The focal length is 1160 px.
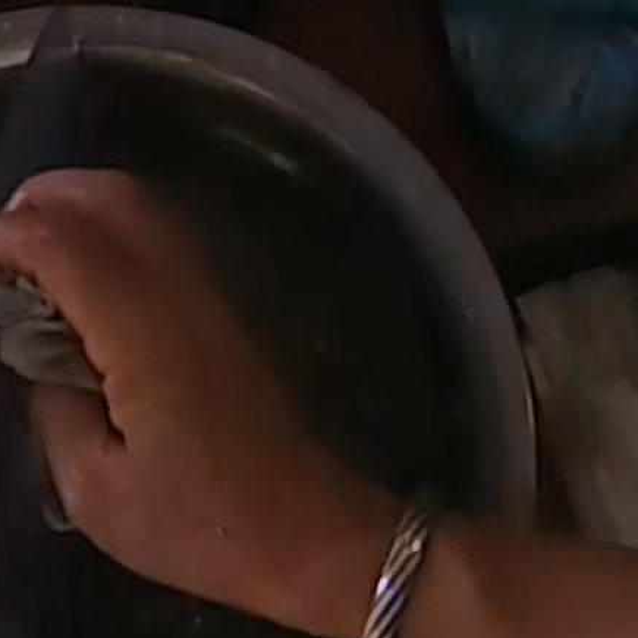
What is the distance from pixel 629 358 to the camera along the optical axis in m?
0.56

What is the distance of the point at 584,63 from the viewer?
0.49m

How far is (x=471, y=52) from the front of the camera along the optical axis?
51.5 centimetres

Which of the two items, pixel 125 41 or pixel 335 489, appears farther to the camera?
pixel 125 41

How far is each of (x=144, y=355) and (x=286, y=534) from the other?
6.3cm

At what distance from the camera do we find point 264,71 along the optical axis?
1.496 ft

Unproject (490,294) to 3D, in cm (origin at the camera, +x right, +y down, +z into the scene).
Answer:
(6.4, -0.9, 42.9)

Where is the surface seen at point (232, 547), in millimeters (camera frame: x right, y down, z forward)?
(-22, 60, 315)

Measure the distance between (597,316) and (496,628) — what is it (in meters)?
0.29

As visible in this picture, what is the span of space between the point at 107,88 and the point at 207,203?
6.1 centimetres

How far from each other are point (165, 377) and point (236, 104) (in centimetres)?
17.9

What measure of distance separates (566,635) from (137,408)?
12.8cm

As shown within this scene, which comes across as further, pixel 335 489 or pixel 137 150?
pixel 137 150

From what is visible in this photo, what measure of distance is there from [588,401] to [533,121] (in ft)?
0.45

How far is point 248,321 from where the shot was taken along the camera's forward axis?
1.560 ft

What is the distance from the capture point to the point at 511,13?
0.47 meters

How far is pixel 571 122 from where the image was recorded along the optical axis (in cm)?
52.3

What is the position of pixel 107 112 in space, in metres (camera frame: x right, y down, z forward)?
(-0.085, -0.084, 0.469)

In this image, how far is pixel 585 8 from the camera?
44.6cm

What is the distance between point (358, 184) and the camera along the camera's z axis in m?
0.45
